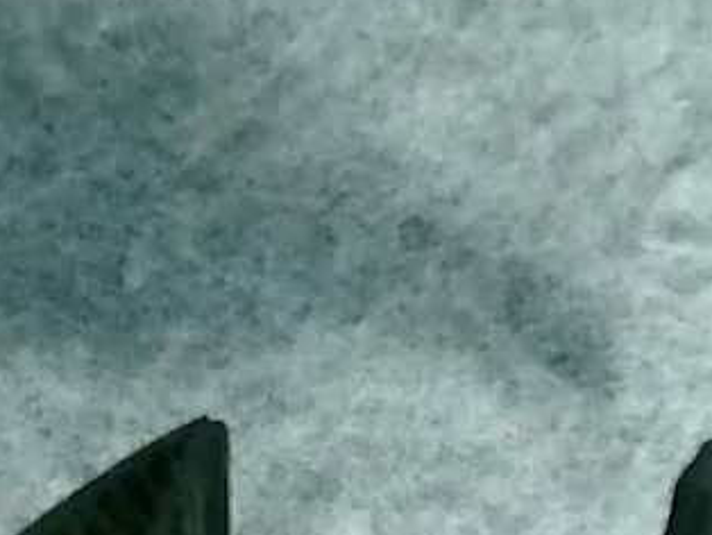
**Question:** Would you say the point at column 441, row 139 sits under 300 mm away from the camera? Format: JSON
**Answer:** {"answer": true}

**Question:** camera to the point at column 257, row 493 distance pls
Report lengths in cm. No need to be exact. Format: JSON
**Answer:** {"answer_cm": 14}

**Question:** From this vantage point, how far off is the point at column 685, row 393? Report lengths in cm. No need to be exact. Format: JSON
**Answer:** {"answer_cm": 14}

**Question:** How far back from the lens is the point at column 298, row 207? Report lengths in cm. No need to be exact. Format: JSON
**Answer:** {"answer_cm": 13}

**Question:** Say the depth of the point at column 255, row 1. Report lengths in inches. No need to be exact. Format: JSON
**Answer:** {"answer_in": 5}

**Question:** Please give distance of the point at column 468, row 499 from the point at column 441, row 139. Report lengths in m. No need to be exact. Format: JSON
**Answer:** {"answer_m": 0.05}

